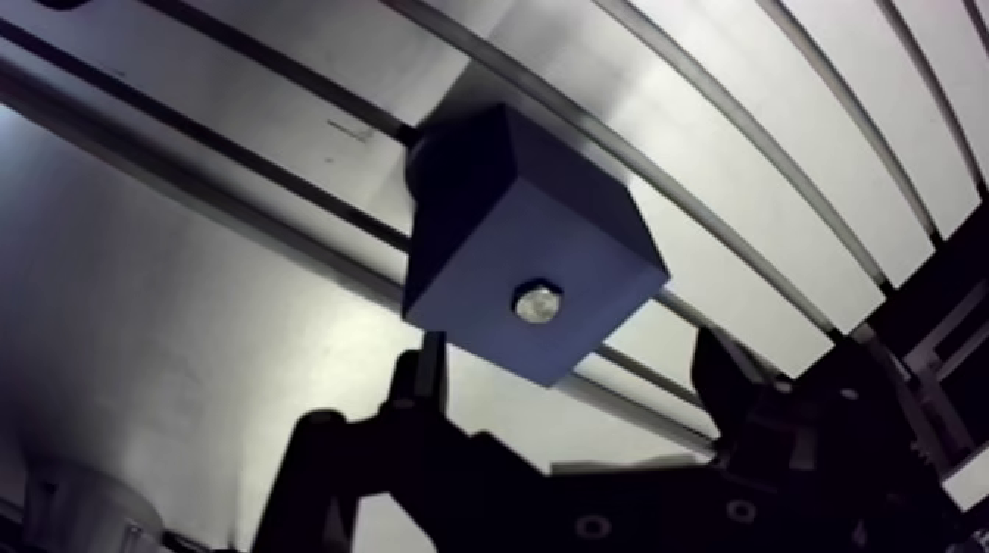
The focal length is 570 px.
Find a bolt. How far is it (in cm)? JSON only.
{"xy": [537, 294], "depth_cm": 20.6}
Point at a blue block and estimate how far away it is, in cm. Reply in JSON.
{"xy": [527, 218], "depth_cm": 18.8}
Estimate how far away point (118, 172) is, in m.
0.231
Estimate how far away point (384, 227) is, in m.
0.281
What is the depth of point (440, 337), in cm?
16.2
